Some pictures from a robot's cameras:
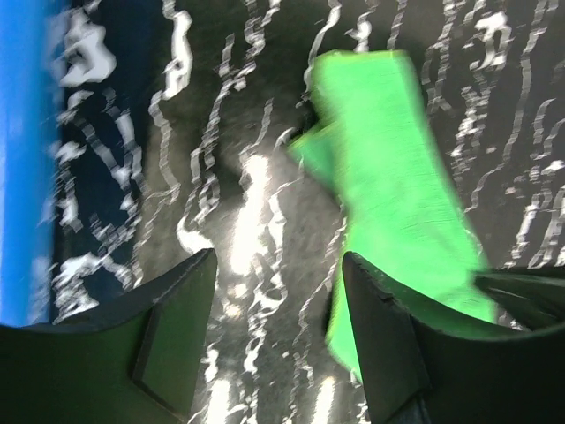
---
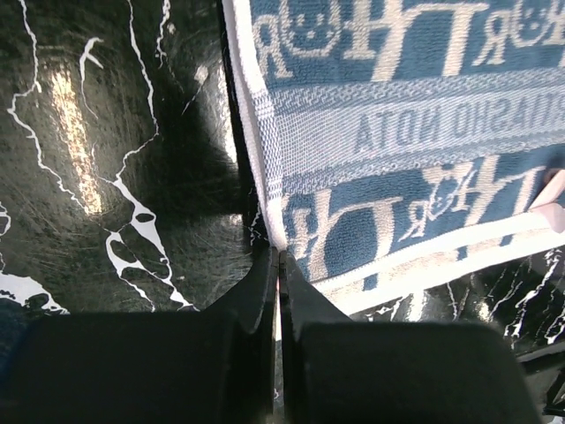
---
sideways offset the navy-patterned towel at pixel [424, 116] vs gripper Right: 6.7 centimeters
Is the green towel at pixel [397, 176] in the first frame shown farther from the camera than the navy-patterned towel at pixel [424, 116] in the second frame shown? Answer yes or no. Yes
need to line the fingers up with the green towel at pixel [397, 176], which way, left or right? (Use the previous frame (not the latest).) Right
